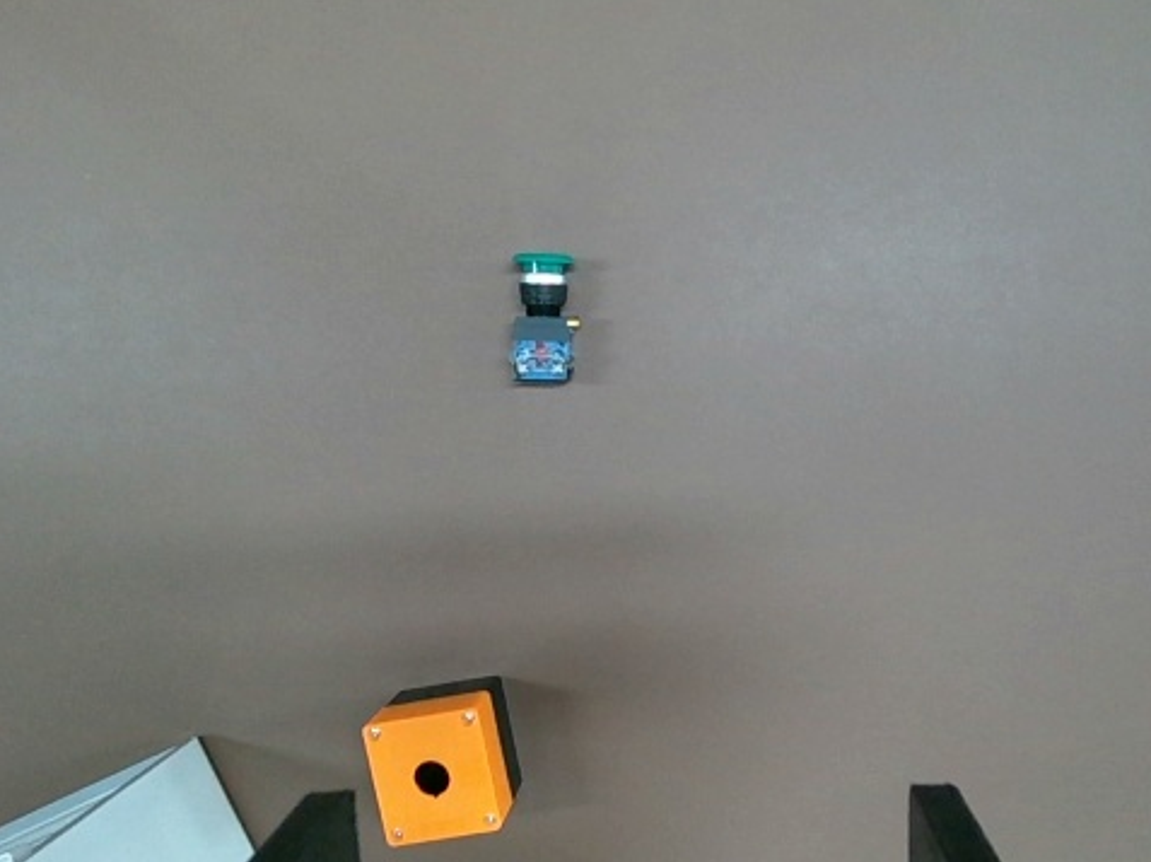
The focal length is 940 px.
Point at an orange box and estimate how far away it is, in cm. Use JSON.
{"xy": [440, 744], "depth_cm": 56.4}
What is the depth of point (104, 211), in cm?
59.7
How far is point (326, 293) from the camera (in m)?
0.599
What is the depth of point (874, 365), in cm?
59.4
